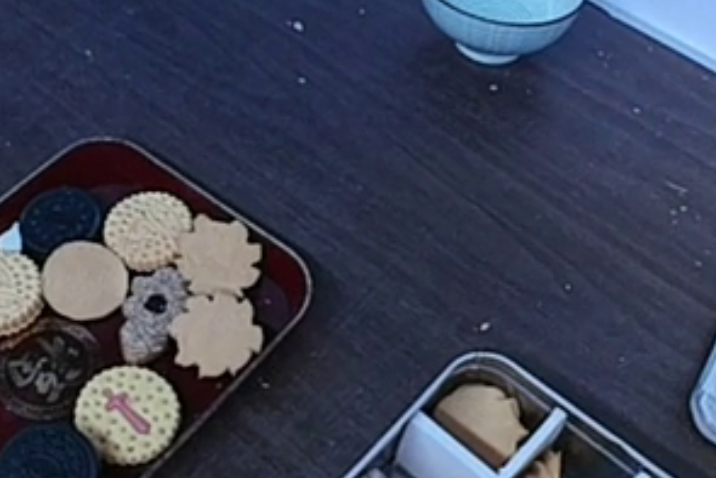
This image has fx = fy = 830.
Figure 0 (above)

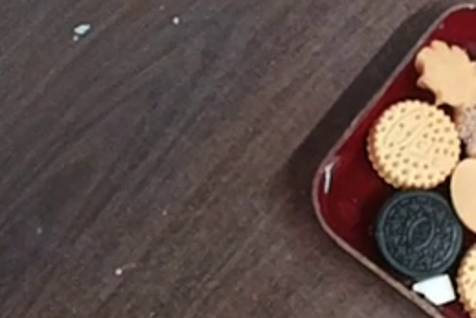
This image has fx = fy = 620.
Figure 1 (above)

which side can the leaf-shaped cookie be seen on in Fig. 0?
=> left
